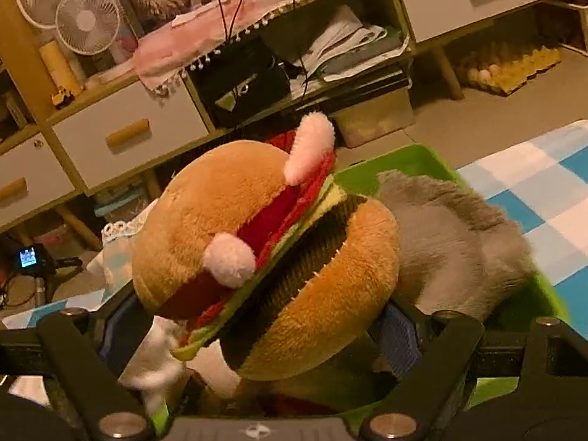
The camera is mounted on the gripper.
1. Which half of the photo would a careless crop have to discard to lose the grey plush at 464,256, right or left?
Right.
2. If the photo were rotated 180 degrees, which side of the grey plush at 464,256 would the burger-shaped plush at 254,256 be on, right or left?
Right.
